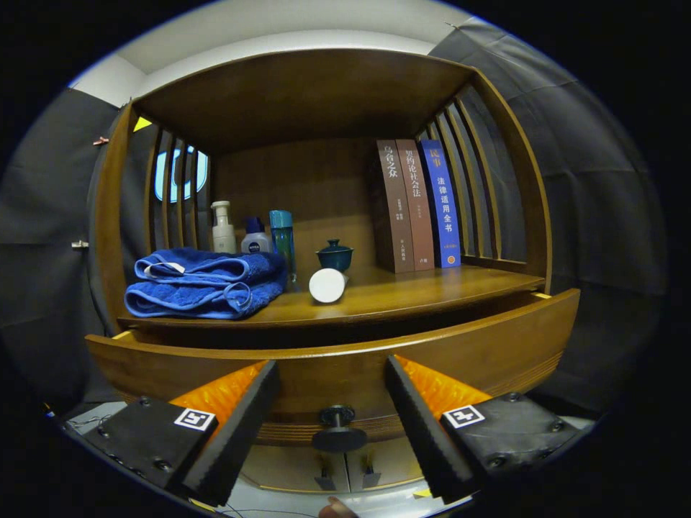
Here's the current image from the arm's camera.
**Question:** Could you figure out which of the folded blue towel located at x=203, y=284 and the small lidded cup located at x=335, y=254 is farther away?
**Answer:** The small lidded cup

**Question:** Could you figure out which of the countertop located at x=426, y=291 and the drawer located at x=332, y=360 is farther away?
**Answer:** The countertop

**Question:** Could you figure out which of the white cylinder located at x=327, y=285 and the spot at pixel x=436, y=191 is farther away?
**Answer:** The spot at pixel x=436, y=191

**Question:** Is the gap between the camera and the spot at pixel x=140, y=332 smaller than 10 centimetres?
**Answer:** No

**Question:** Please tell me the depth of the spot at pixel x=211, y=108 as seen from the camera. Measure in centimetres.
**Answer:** Approximately 27.7 centimetres

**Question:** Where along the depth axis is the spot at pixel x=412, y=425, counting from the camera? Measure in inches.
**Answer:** Approximately 3.0 inches

